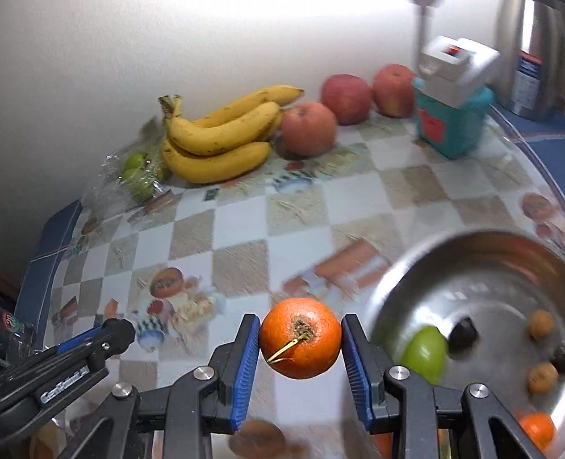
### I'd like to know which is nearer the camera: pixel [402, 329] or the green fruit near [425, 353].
That's the green fruit near [425, 353].

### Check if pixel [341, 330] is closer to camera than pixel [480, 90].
Yep

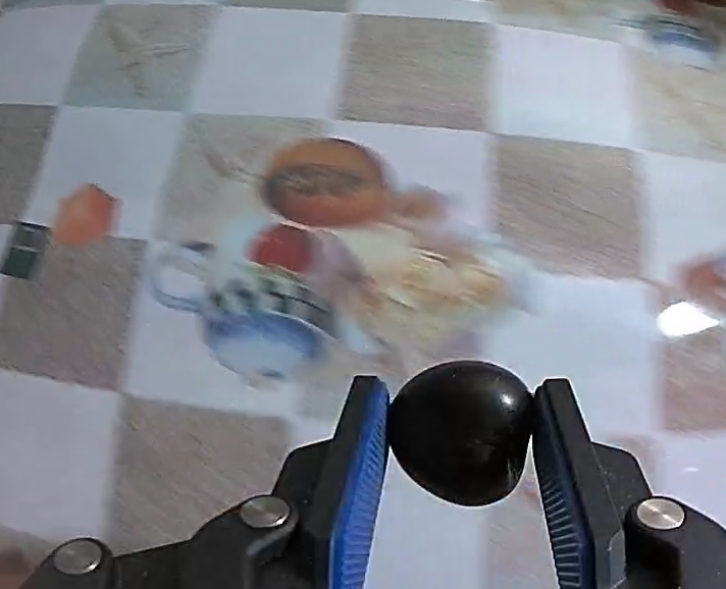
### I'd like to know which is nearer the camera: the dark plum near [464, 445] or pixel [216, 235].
That's the dark plum near [464, 445].

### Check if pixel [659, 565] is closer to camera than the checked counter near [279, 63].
Yep

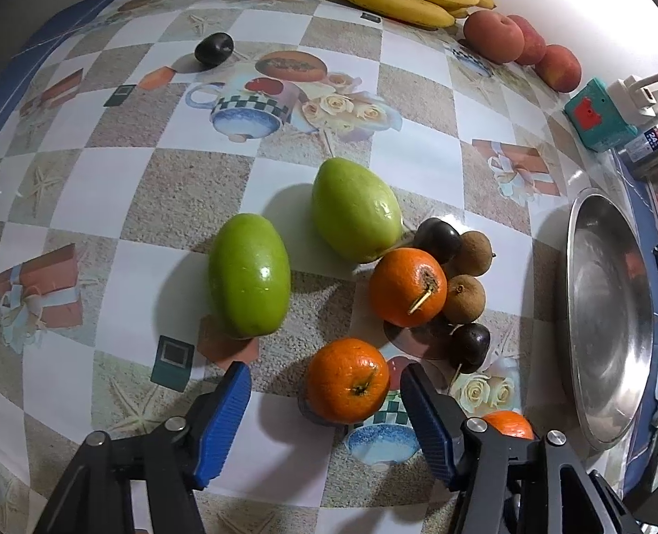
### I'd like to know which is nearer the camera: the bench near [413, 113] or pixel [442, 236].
That's pixel [442, 236].

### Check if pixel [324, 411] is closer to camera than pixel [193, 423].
Nope

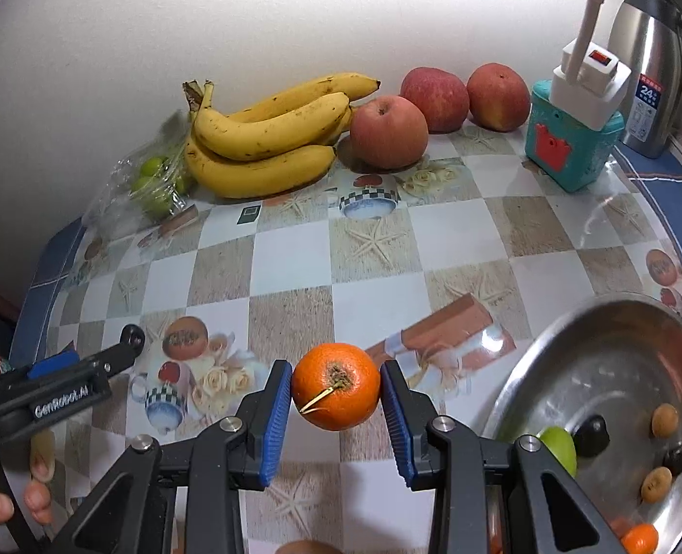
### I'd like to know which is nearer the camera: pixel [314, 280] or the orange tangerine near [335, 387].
That's the orange tangerine near [335, 387].

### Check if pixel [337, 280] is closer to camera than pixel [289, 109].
Yep

